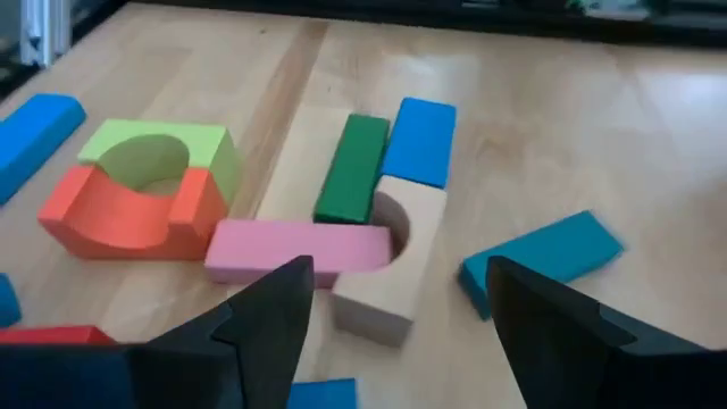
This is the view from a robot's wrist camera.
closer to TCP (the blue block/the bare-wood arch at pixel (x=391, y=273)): bare-wood arch
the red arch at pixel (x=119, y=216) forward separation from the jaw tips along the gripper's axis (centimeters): 5.2
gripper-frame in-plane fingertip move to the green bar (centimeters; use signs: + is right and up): [-1.7, 0.8]
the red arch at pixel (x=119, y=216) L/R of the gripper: left
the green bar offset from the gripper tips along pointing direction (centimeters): 8.0
